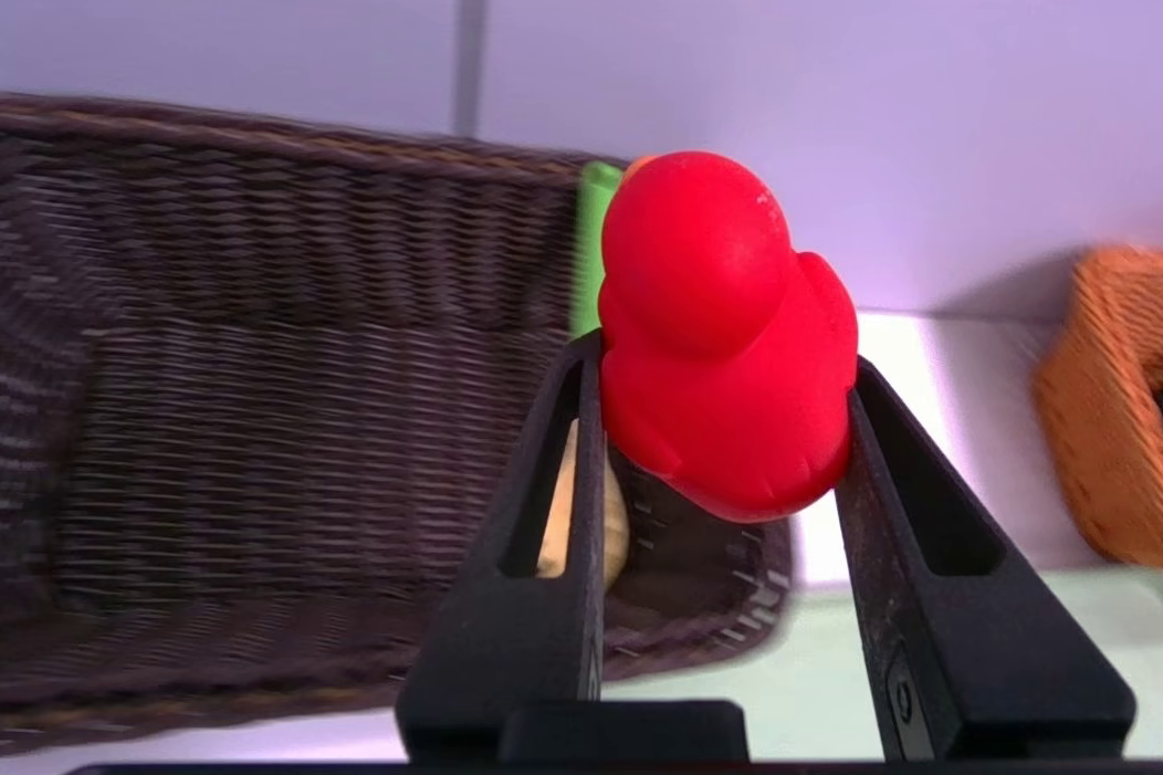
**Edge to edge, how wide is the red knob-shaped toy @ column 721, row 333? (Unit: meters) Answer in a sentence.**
Side to side, the width of the red knob-shaped toy @ column 721, row 333 is about 0.038 m.

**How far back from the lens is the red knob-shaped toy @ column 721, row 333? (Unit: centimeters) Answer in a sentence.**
The distance between the lens and the red knob-shaped toy @ column 721, row 333 is 9.5 cm.

